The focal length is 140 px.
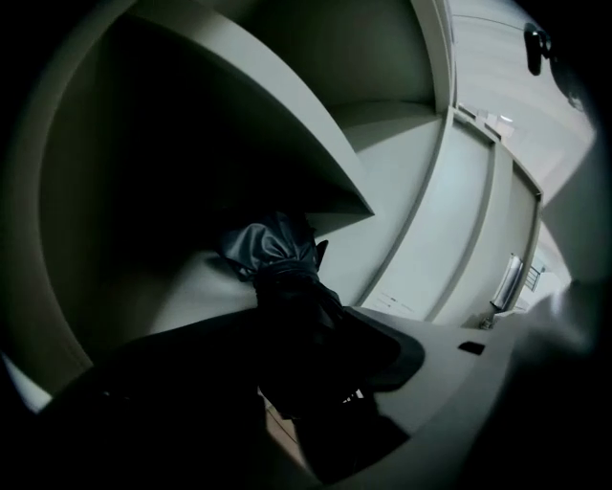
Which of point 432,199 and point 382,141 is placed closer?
point 432,199

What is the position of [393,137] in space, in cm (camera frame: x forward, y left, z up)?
(19.1, -15.2, 18.2)

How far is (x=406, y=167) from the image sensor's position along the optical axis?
0.18 metres

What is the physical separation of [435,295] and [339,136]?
0.23 meters

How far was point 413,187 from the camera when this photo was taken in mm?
169

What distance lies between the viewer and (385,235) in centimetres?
18.8

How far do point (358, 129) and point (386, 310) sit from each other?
331 mm

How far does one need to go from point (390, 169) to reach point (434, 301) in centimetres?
20.8

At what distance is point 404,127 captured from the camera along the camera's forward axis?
0.582 ft

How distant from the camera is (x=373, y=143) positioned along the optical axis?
21.5 cm

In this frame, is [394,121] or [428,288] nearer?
[428,288]

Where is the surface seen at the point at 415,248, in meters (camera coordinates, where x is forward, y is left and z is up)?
(0.168, -0.150, -0.007)

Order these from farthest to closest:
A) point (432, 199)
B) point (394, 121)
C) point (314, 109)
point (394, 121) → point (432, 199) → point (314, 109)

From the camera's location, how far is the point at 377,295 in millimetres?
185

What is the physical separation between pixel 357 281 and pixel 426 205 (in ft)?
0.48

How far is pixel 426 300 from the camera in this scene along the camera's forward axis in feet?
0.52

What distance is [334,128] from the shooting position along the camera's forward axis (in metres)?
0.08
